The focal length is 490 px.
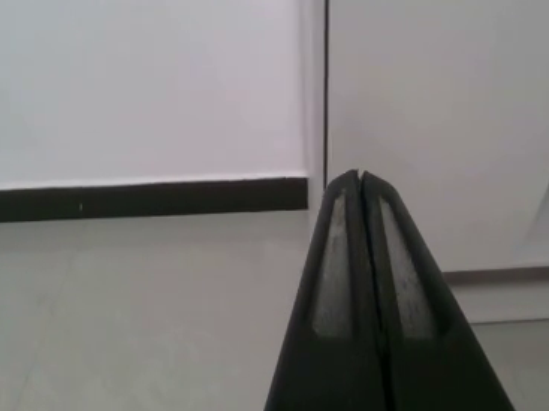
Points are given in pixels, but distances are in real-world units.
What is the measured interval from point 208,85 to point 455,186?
34.4 cm

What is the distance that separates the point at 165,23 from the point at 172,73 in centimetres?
6.4

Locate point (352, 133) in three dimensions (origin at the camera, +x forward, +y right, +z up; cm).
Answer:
(40.4, 6.5, 6.0)

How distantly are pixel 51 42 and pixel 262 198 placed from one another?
1.106ft

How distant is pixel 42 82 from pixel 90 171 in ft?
0.452

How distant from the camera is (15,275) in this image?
0.710 m

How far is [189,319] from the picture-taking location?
0.649m

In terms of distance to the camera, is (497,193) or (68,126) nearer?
(497,193)

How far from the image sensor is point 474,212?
1.561ft

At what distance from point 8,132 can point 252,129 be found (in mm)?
322

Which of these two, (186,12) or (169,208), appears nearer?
(186,12)

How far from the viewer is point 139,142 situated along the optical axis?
692 millimetres

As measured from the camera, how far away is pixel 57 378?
60.4cm

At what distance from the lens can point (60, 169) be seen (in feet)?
2.357

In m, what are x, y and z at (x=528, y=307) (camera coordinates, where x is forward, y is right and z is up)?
(0.619, 0.339, -0.136)

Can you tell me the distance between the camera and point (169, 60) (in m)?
0.614

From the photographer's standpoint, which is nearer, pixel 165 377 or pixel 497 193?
pixel 497 193

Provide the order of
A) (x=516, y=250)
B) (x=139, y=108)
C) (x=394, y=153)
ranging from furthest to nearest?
(x=139, y=108)
(x=516, y=250)
(x=394, y=153)

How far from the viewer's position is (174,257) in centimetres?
71.4

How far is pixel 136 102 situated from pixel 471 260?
0.461 meters

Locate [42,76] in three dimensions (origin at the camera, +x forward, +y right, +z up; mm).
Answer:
(628, -285, 159)

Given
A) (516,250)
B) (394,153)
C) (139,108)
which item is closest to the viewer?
(394,153)

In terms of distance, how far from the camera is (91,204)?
2.457 feet
